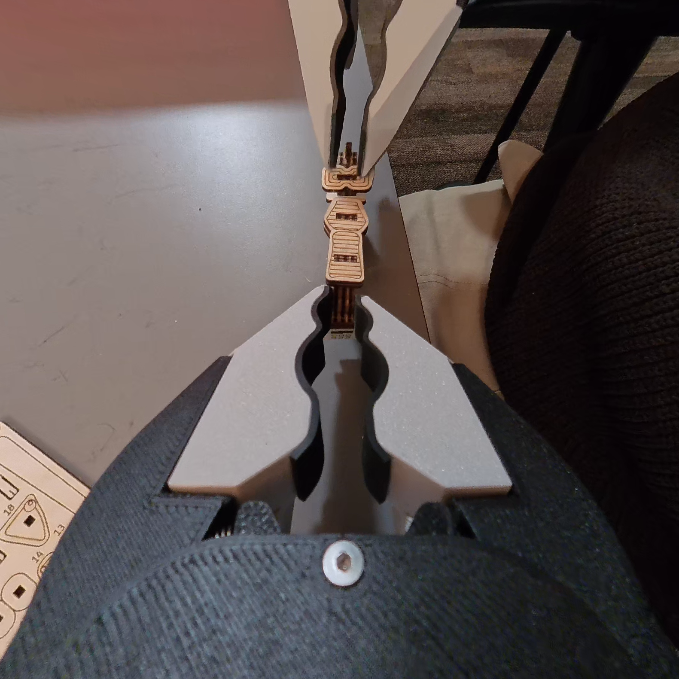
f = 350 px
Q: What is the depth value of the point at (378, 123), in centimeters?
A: 13.6
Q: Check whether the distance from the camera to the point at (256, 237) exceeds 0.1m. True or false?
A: True
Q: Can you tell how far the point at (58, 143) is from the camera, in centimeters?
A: 20.6
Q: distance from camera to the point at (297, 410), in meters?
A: 0.081
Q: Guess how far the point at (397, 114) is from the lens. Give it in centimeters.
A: 13.5
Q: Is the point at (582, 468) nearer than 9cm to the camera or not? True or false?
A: False
